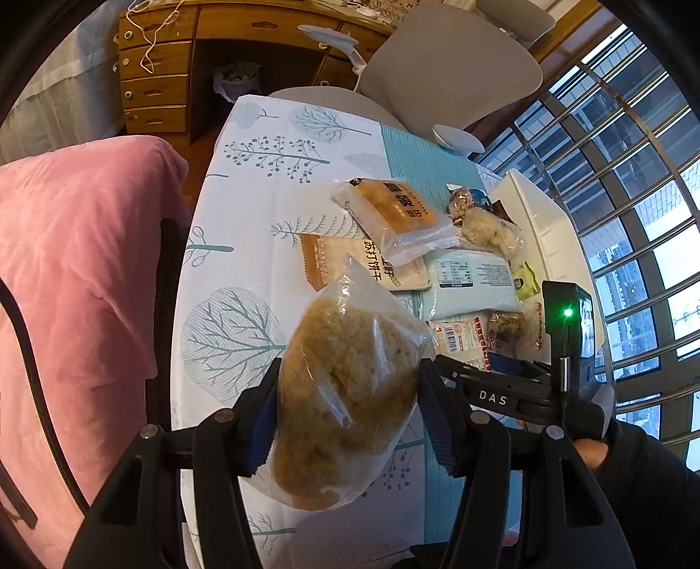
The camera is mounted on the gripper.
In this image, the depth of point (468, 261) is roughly two hundred ninety-two millimetres.
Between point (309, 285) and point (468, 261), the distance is one hundred eighty-four millimetres.
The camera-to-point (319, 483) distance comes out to ninety-two millimetres.
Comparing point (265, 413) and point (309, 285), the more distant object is point (309, 285).
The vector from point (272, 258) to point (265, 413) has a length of one hundred seventy-eight millimetres.
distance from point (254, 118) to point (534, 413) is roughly four hundred thirty-eight millimetres
